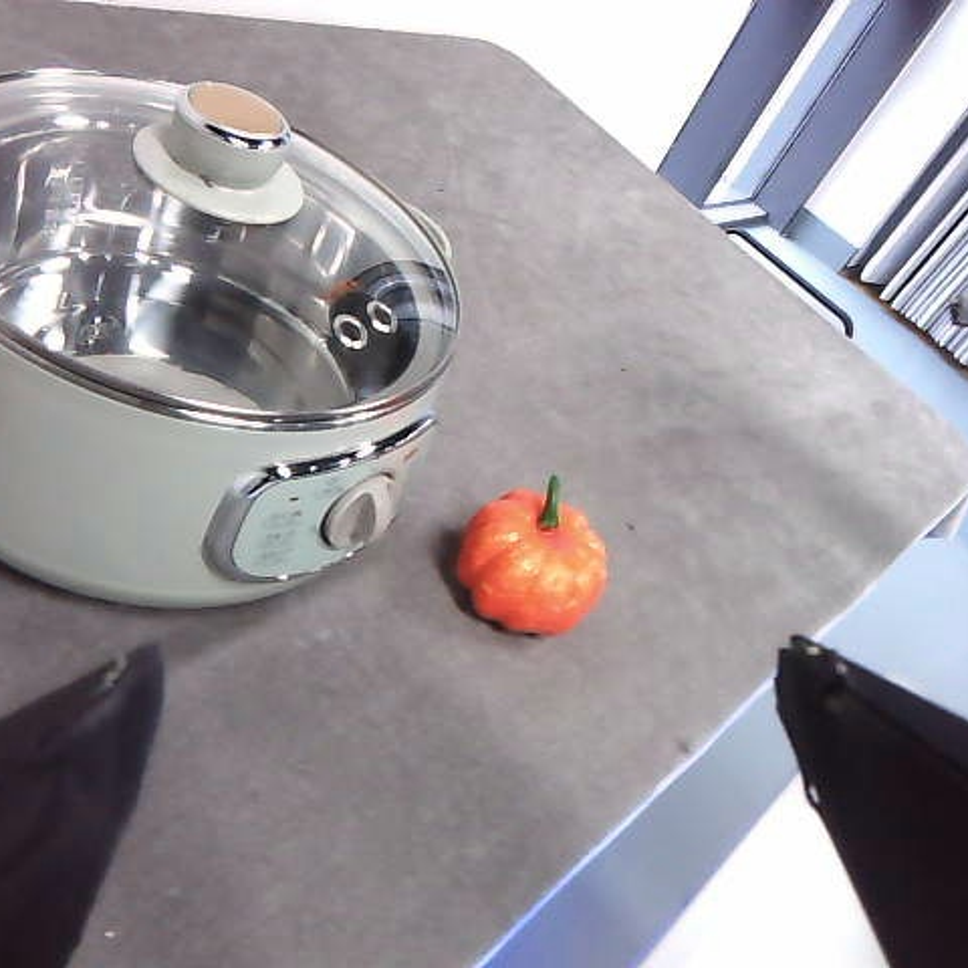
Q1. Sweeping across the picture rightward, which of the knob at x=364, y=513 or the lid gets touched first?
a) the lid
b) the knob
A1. a

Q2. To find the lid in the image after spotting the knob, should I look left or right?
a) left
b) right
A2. a

